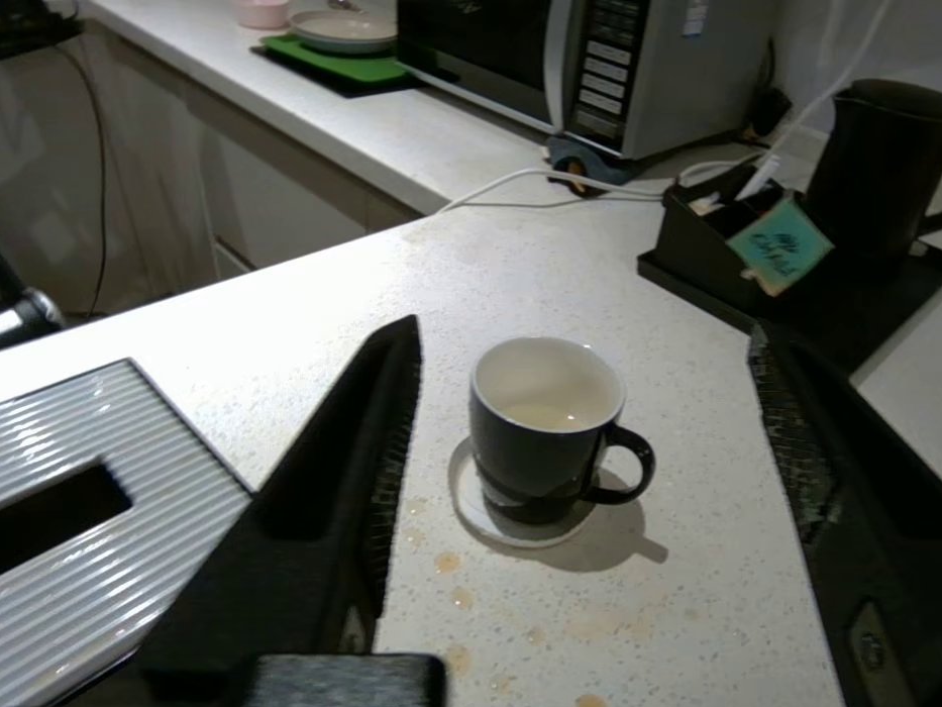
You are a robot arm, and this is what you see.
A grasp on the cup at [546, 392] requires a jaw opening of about 9.0cm.
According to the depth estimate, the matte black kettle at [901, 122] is 60.7cm from the camera.
